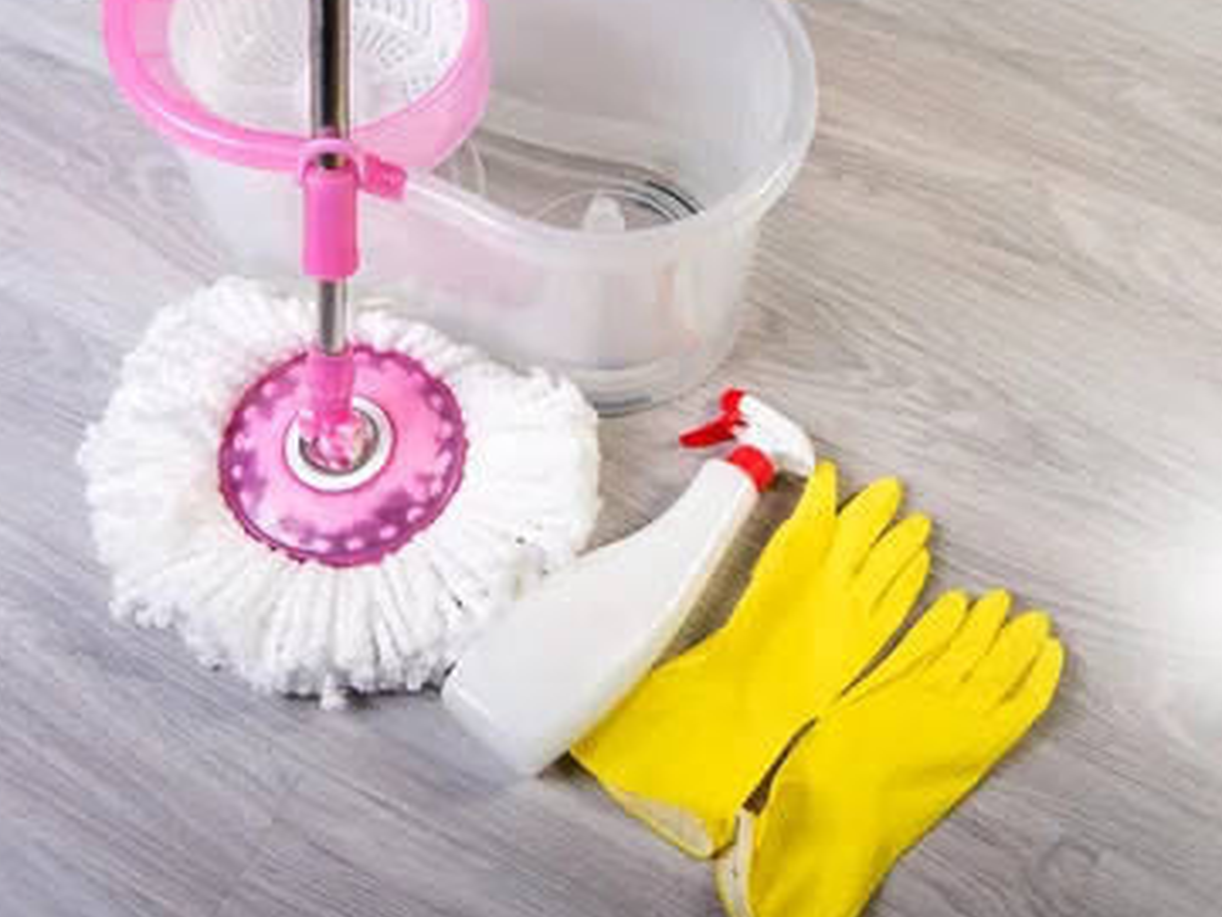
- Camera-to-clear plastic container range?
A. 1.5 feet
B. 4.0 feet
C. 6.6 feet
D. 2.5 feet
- C
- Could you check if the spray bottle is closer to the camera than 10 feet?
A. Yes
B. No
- A
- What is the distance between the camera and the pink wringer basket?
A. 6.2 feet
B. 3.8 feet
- A
